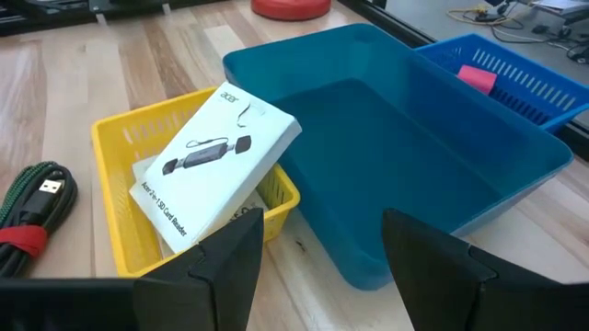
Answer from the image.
[request] Which way should the gripper drift, right or left, to bump into the blue bin at pixel (409, 145)?
[reply] Right
[request] Is it true that the part of the blue bin at pixel (409, 145) is anywhere but the right half of the image?
[reply] No
